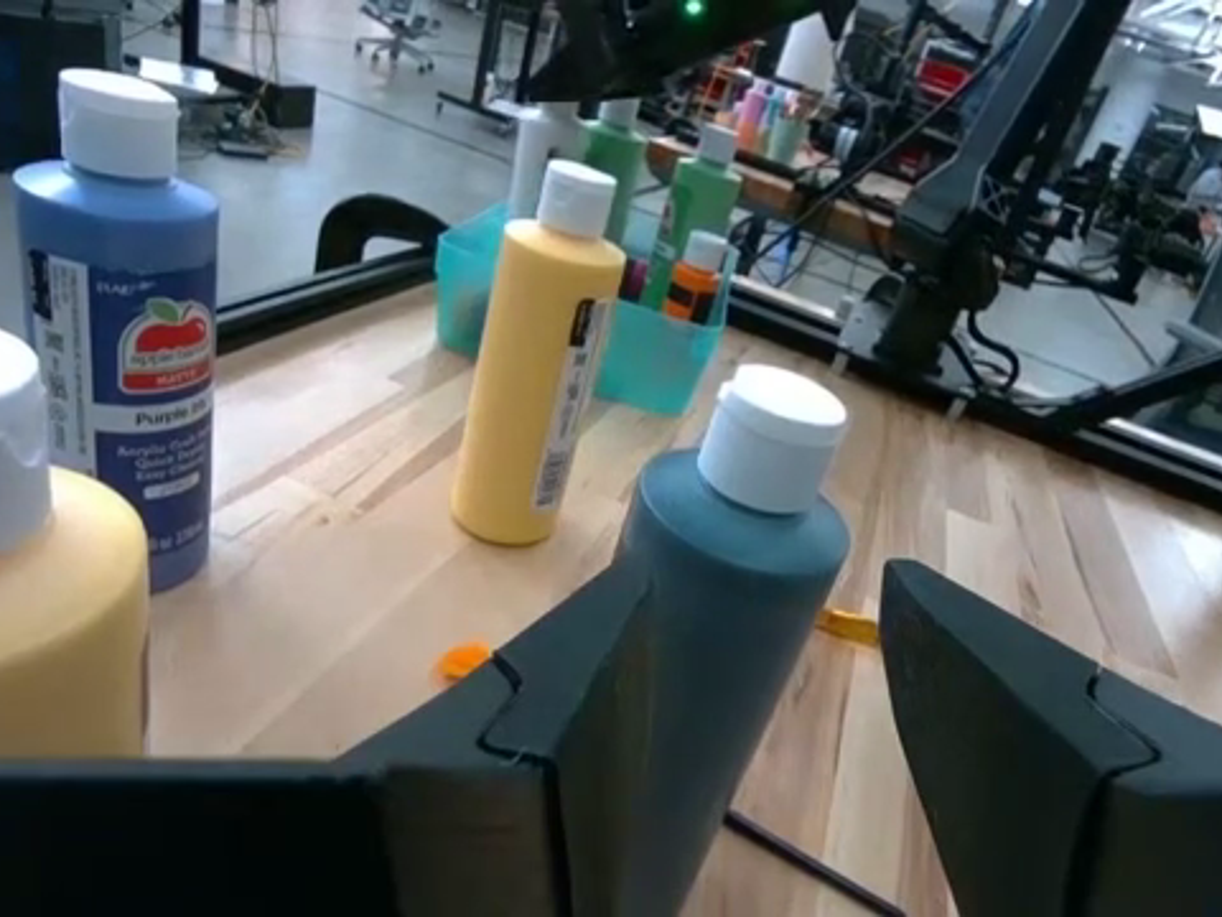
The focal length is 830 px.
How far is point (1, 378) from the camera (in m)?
0.127
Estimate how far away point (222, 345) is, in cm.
49.1
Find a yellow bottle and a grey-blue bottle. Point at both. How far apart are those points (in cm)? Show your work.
Yellow bottle: pixel (558, 268), depth ≈ 32.8 cm
Grey-blue bottle: pixel (734, 536), depth ≈ 16.8 cm
Difference in the image plane ≈ 11.2 cm
Depth difference = 32.8 - 16.8 = 16.0 cm
Straight-line distance = √(difference in the image plane² + depth difference²) = √(11.2² + 16.0²) = 19.5 cm
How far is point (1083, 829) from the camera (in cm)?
6.1
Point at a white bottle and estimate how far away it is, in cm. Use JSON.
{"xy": [548, 123], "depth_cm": 57.4}
